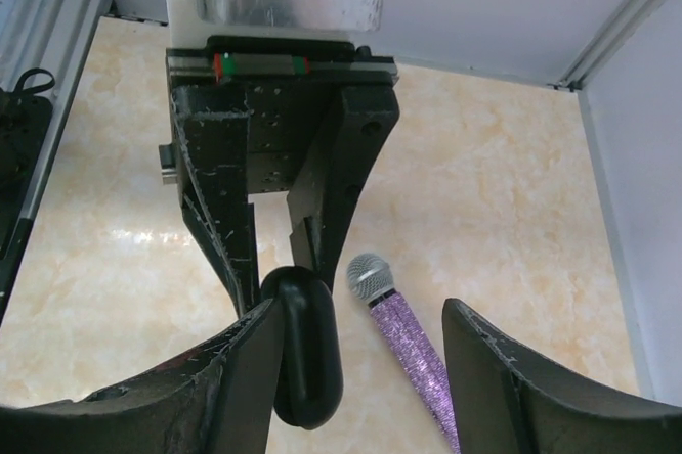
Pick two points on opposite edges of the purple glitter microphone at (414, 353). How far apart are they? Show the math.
Actual size ~ 3.7 cm
Edge pixels: (400, 362), (430, 343)
Apparent size = sqrt((430 - 400)**2 + (362 - 343)**2) = 36 px
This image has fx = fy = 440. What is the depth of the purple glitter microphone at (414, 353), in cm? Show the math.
Depth = focal length * actual size / apparent size = 440 * 3.7 / 36 = 45.2 cm
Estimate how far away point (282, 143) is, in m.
0.180
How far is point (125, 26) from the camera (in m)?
0.577
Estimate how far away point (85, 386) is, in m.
0.419
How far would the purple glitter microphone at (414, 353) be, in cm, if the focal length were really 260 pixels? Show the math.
Depth = focal length * actual size / apparent size = 260 * 3.7 / 36 = 26.7 cm
